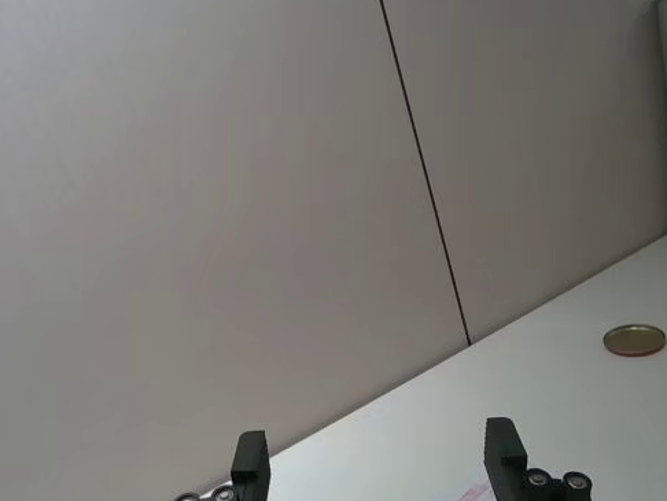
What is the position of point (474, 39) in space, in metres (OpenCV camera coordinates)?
(0.175, -0.262, 0.673)

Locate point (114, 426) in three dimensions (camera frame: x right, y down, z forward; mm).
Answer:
(-216, 174, 530)

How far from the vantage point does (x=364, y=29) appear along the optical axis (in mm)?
607

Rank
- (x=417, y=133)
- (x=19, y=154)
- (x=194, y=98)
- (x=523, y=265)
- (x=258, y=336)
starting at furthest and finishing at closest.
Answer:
(x=523, y=265)
(x=417, y=133)
(x=258, y=336)
(x=194, y=98)
(x=19, y=154)

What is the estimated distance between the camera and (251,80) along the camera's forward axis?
0.56 metres

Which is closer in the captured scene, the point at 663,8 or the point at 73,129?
the point at 73,129

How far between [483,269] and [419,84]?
0.26 metres

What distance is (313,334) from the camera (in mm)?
622

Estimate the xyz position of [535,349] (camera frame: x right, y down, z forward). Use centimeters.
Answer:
(21.8, 10.6, 57.1)

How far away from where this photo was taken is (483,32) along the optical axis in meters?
0.68

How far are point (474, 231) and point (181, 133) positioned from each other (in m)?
0.39

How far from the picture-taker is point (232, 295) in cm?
57.1

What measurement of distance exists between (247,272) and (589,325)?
38.0 cm

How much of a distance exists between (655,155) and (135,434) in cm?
86.3

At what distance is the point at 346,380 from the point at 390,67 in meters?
0.37

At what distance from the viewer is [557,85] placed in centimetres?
74.8

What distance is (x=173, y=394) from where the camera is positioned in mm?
554

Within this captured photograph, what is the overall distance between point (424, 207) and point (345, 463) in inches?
12.88

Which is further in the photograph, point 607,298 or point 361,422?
point 607,298

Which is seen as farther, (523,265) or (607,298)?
(523,265)

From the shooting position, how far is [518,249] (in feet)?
2.48

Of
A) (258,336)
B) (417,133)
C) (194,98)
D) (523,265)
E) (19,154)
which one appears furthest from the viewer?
(523,265)

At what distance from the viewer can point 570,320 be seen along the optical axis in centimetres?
60.7
